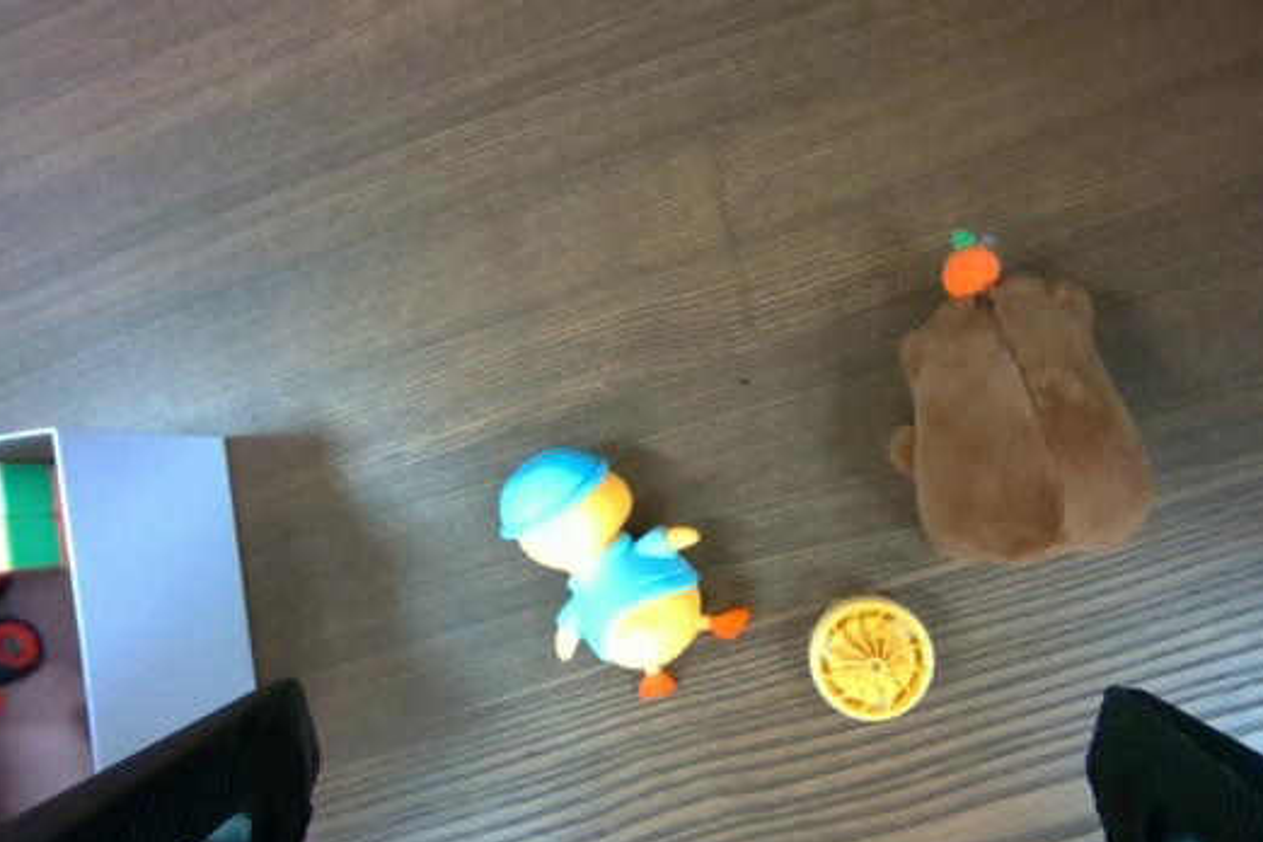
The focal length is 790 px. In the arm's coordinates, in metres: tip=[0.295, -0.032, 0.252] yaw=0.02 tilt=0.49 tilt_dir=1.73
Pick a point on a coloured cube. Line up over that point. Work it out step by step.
Coloured cube: at (3, 487)
Where the gripper would land: (754, 541)
Offset right in the image ≈ -0.329 m
Offset up in the image ≈ 0.024 m
Image right, in the arm's axes = (cos(yaw), sin(yaw)) = (cos(0.02), sin(0.02)) = (1.000, 0.020)
Image up, in the arm's axes = (-sin(yaw), cos(yaw)) = (-0.020, 1.000)
Move = offset right * image right + offset up * image up = -0.329 * (1.000, 0.020) + 0.024 * (-0.020, 1.000) = (-0.329, 0.017) m
Target = tip + move = (0.295, -0.032) + (-0.329, 0.017) = (-0.034, -0.015) m
Distance to move = sqrt((-0.329)^2 + 0.017^2) = 0.329 m
Already lined up (within 0.02 m)? 0.329 >= 0.02, so no
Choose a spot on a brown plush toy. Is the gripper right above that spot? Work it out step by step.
Brown plush toy: at (1019, 451)
Where the gripper would land: (754, 541)
Offset right in the image ≈ 0.092 m
Offset up in the image ≈ 0.038 m
Image right, in the arm's axes = (cos(yaw), sin(yaw)) = (cos(0.02), sin(0.02)) = (1.000, 0.020)
Image up, in the arm's axes = (-sin(yaw), cos(yaw)) = (-0.020, 1.000)
Move = offset right * image right + offset up * image up = 0.092 * (1.000, 0.020) + 0.038 * (-0.020, 1.000) = (0.091, 0.040) m
Target = tip + move = (0.295, -0.032) + (0.091, 0.040) = (0.386, 0.008) m
Distance to move = sqrt(0.091^2 + 0.040^2) = 0.099 m
Lined up (within 0.02 m)? 0.099 >= 0.02, so no
